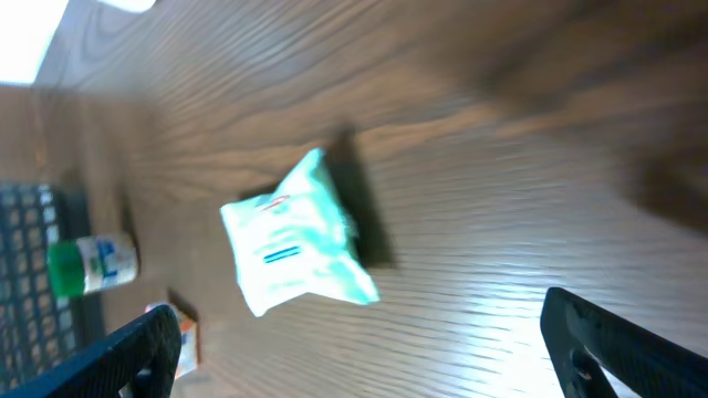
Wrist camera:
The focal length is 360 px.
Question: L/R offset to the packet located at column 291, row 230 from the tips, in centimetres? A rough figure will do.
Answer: left by 3 centimetres

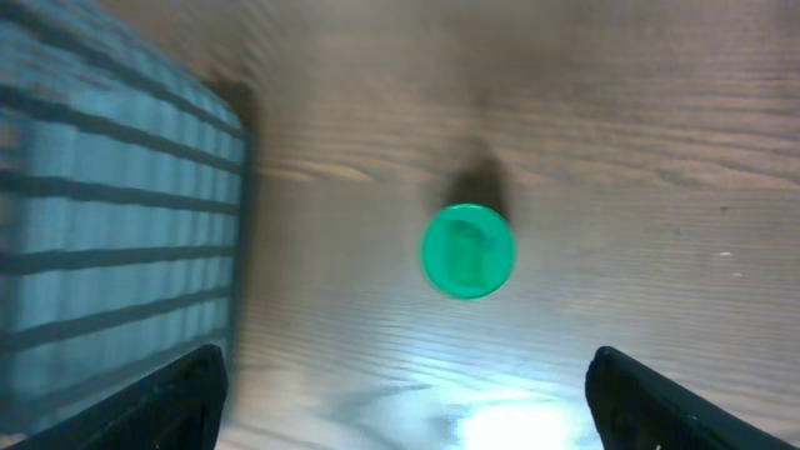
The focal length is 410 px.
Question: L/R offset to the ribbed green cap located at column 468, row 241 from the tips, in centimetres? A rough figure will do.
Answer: right by 4 centimetres

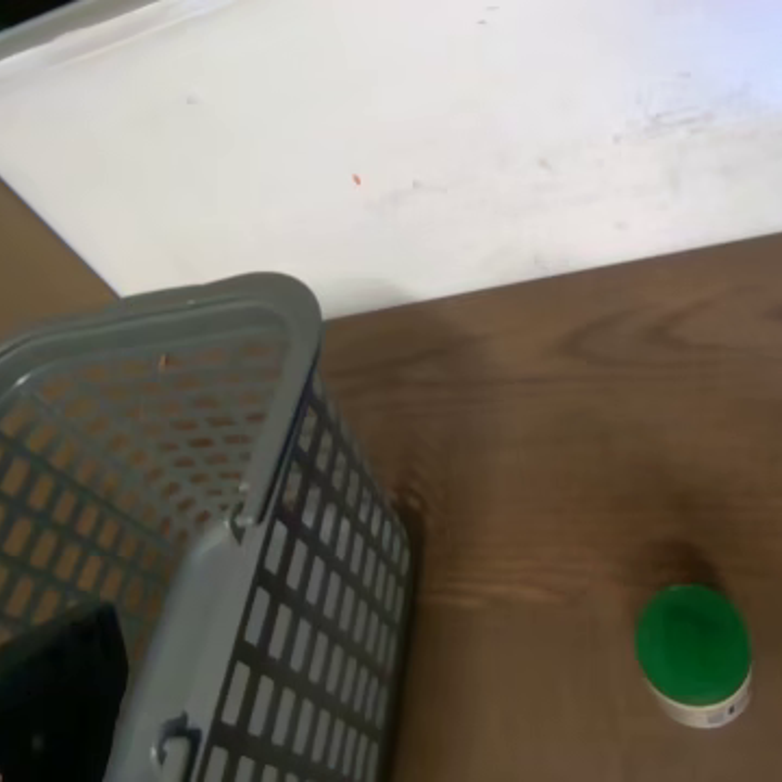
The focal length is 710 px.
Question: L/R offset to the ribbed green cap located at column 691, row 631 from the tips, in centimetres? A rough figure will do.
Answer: right by 14 centimetres

